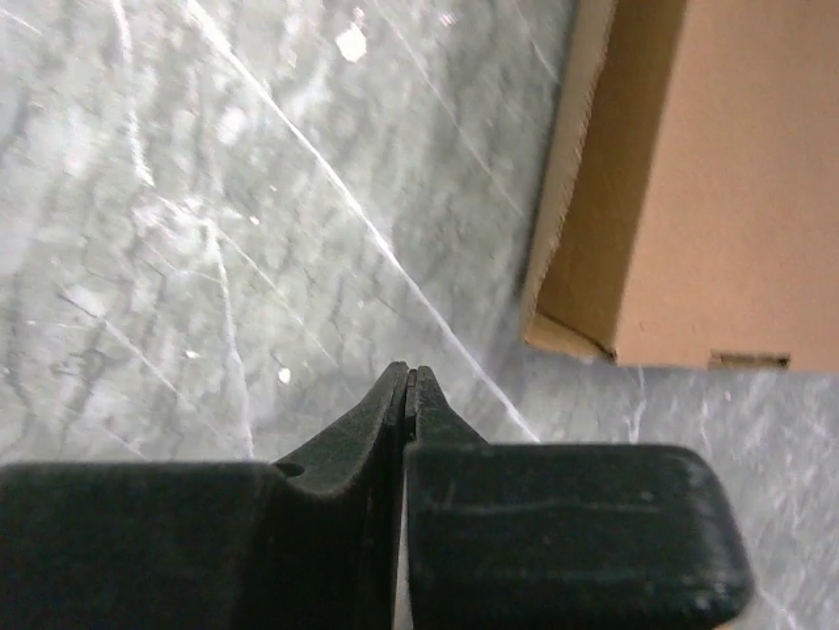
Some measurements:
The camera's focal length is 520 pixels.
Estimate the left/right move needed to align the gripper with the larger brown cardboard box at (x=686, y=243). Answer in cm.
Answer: Right 6.7 cm
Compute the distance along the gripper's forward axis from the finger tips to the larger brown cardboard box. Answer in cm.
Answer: 1.2 cm
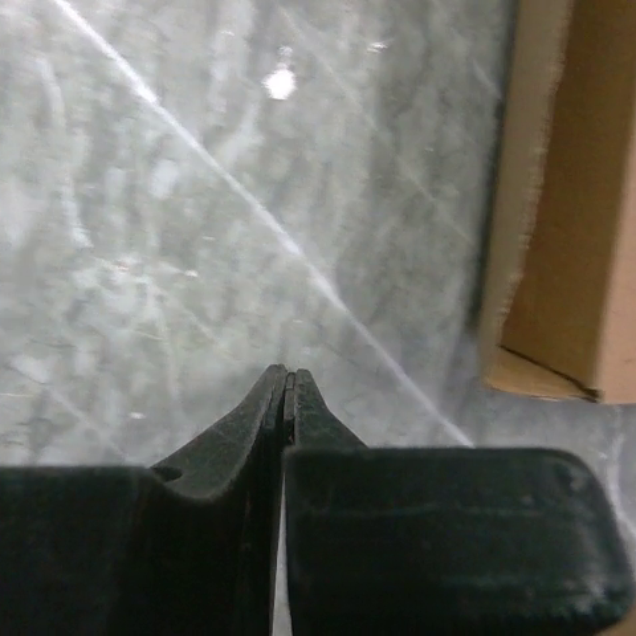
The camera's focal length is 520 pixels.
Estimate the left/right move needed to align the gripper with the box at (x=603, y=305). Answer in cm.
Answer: Right 6.8 cm
